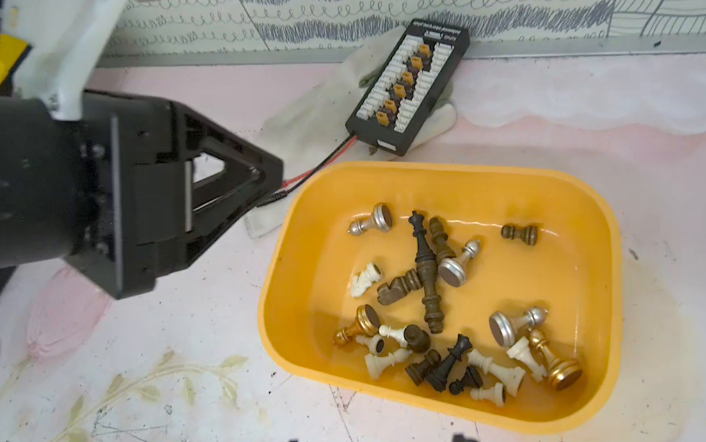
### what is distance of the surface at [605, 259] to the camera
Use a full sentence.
Measured from the camera, the surface at [605, 259] is 0.274 metres away.

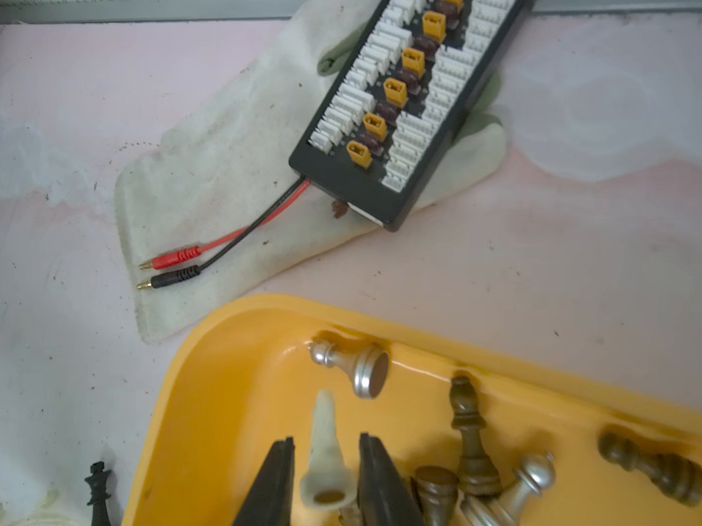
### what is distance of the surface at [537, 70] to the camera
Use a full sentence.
Measured from the camera, the surface at [537, 70] is 0.182 metres away.

